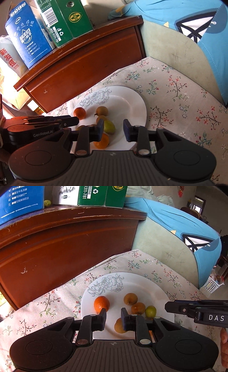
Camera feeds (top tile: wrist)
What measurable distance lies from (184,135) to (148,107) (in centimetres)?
9.9

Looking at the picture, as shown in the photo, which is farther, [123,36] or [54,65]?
[123,36]

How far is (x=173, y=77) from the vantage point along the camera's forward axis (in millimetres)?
242

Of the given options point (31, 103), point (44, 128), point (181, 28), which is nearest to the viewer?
point (44, 128)

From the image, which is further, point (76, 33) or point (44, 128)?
point (76, 33)

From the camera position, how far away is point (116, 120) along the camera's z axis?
0.230 metres

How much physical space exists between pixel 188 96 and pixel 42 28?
516mm

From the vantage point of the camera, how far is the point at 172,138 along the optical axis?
7.0 centimetres

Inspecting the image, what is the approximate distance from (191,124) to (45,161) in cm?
21.6

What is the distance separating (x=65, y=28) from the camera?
0.713ft

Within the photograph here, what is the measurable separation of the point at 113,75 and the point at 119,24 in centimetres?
17.1

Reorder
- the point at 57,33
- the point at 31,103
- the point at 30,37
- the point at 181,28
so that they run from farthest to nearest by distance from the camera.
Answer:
the point at 31,103
the point at 30,37
the point at 57,33
the point at 181,28

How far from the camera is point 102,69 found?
0.348 metres

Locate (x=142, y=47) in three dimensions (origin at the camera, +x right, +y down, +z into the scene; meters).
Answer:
(0.111, -0.180, 0.351)

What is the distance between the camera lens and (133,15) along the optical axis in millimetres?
285

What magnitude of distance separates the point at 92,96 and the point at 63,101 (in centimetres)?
13.8

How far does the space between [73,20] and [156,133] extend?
29.6 centimetres

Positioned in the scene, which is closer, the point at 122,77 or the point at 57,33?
the point at 57,33

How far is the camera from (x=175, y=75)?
241mm

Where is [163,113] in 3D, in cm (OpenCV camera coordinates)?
(10.3, 3.5, 19.6)

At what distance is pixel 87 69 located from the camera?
32.9 centimetres

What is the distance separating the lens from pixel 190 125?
0.503 ft

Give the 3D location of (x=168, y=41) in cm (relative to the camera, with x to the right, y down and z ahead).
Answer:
(14.9, -14.4, 22.7)
